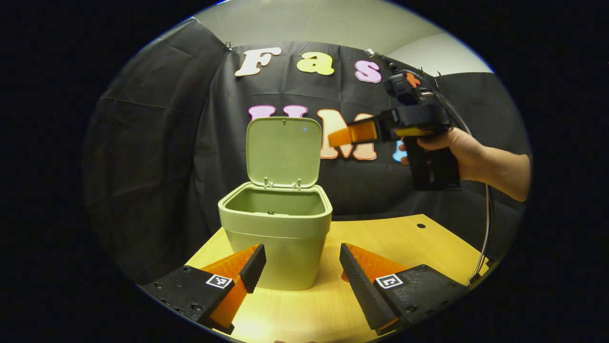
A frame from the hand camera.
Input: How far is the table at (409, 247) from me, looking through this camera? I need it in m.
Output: Depth: 0.410 m.
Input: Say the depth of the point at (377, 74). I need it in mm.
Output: I'd estimate 680 mm.
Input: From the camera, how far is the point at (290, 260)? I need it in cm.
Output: 24.0 cm from the camera.
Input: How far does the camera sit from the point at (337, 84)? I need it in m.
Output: 0.699 m from the camera.
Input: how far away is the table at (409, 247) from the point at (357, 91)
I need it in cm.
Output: roughly 92.2 cm
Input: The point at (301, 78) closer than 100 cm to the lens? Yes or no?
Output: Yes.
